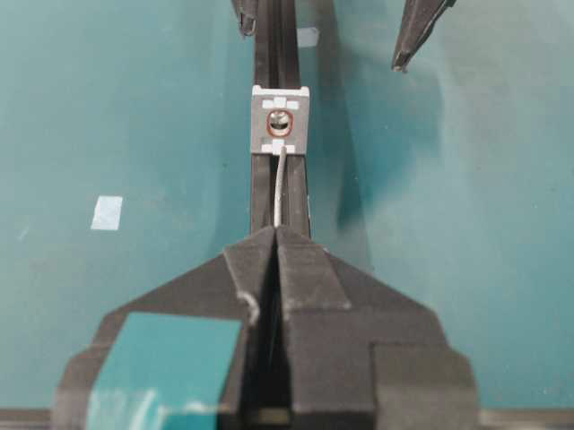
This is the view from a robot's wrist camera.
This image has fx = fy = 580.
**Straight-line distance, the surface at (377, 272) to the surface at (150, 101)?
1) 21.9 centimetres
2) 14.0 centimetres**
2

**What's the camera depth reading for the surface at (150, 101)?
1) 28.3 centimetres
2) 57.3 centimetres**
1

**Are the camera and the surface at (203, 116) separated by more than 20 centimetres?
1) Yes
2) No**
1

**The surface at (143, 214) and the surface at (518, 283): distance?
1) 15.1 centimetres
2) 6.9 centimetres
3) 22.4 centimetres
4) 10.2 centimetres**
1

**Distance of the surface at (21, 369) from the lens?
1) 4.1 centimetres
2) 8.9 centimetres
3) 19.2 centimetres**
3

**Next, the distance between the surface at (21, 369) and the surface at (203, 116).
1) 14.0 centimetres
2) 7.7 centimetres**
1

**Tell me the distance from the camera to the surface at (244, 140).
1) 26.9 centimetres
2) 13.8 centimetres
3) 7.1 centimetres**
1

